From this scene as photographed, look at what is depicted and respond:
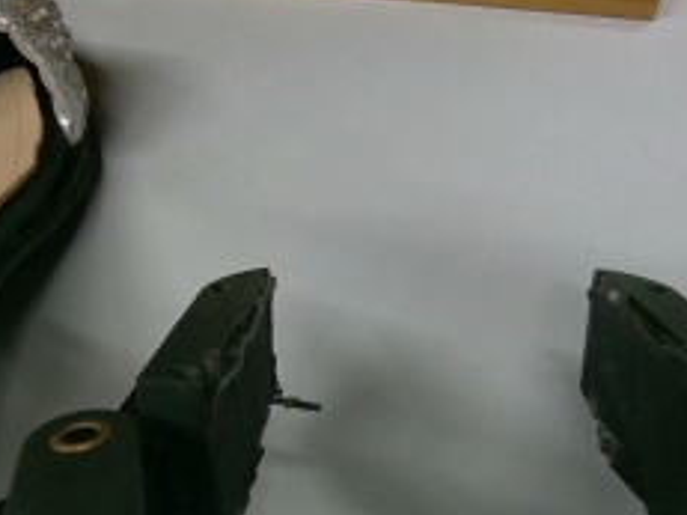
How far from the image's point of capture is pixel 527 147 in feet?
0.458

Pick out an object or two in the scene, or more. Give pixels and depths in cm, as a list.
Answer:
- tabletop (459, 144): 14.5 cm

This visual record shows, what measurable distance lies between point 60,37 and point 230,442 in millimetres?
124

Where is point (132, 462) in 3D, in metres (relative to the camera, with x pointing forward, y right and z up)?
(0.064, -0.021, -0.020)

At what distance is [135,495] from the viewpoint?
60 mm

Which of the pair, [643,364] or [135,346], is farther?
[135,346]

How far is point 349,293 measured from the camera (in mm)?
130

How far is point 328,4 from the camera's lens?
0.612 ft

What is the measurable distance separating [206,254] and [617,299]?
0.092 m

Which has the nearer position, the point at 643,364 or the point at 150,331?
the point at 643,364

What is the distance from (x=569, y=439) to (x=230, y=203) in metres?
0.090

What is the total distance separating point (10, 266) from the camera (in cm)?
12.9

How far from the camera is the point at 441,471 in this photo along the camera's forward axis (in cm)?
10.6

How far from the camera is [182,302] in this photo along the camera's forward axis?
0.140 metres

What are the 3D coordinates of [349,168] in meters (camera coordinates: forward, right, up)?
(0.149, 0.002, 0.020)

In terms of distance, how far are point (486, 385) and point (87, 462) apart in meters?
0.070

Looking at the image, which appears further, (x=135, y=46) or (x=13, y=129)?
(x=135, y=46)

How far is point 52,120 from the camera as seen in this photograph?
162mm
